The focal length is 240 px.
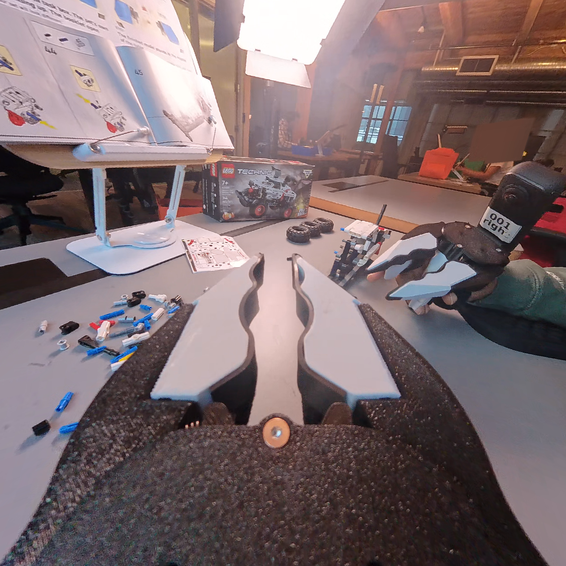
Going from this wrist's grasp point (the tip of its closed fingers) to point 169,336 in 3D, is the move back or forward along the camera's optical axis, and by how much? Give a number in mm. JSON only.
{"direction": "back", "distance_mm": 72}

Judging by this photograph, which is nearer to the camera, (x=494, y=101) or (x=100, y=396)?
(x=100, y=396)

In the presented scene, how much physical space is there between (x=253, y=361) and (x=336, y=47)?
31.13 inches

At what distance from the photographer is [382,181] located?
1.473 m

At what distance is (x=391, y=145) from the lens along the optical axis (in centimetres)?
317.8

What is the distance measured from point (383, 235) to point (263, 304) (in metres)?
0.276

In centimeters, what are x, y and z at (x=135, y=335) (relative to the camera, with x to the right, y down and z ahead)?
(-15.5, 5.5, 25.0)

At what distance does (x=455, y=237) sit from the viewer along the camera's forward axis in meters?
0.280

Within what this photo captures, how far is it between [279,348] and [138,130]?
345mm

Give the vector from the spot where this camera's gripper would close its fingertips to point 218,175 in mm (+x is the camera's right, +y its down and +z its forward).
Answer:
(-146, -230, 388)

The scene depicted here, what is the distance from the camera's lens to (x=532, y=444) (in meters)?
0.206

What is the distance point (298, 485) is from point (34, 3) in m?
0.483

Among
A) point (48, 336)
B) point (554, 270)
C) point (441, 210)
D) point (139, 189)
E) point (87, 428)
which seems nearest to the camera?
point (87, 428)

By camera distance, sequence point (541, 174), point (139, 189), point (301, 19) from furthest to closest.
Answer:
1. point (139, 189)
2. point (301, 19)
3. point (541, 174)

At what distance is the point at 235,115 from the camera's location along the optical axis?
4094 millimetres

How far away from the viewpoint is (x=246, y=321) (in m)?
0.090

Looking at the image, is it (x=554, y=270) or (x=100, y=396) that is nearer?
(x=100, y=396)

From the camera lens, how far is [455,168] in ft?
9.683

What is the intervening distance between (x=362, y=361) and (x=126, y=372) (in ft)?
0.230

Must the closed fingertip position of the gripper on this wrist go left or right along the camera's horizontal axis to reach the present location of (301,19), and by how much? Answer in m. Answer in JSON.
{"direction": "right", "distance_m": 0.041}

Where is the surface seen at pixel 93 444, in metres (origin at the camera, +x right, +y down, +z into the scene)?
(-0.042, 0.036, 0.053)

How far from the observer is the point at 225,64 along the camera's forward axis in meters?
3.750

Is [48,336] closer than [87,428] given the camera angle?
No

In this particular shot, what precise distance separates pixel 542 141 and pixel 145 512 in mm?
6797

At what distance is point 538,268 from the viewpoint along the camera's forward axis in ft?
1.027

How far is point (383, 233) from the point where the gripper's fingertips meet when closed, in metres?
0.349

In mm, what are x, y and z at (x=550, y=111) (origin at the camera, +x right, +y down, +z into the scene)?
(5262, -3370, 4676)
